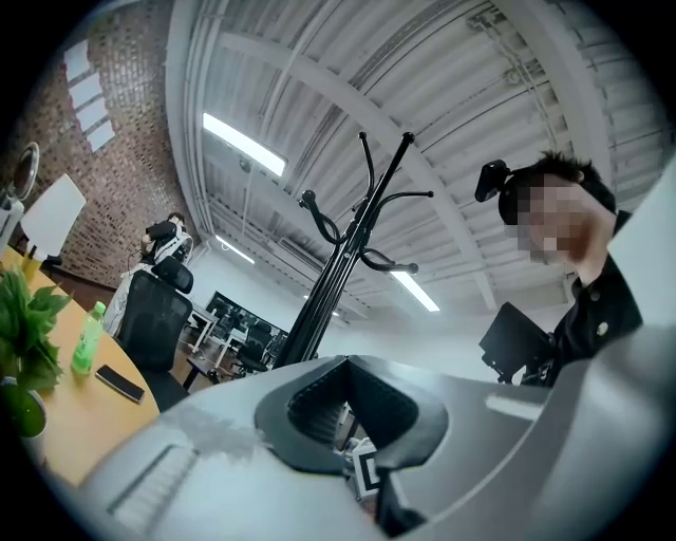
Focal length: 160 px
Depth of the pole @ column 338, row 279 from the viewer?
=> 0.27m.
I'd like the distance from the camera to pixel column 477, row 377.
=> 1.92m.
Find out if pixel column 222, row 288 is farther than 2m from the camera
=> Yes.
How much more remote from the camera is pixel column 227, row 257 than pixel column 448, row 362?
=> 2.00m.
pixel column 209, row 312 vs pixel column 426, row 157, which is further away
=> Pixel column 209, row 312.
